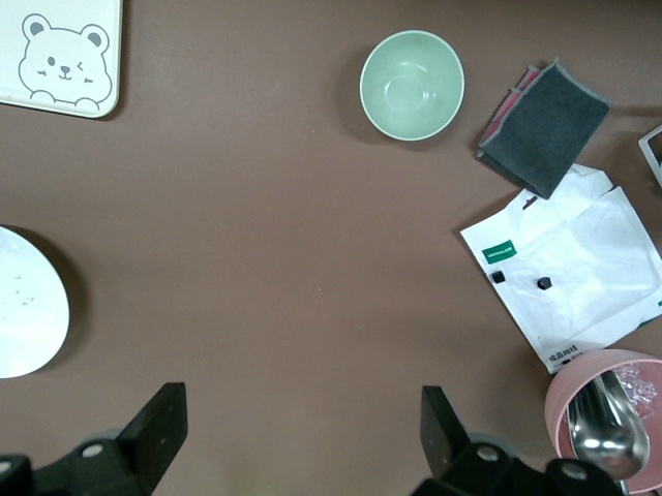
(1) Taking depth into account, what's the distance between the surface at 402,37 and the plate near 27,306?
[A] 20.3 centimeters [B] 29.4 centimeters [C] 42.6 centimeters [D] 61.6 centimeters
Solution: D
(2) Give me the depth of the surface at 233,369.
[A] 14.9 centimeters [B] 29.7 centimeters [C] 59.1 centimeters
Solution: C
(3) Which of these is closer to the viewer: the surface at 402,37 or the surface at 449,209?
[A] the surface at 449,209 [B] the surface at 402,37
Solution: B
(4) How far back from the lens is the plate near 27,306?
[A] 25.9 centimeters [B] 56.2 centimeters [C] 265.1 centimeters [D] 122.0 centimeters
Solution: B
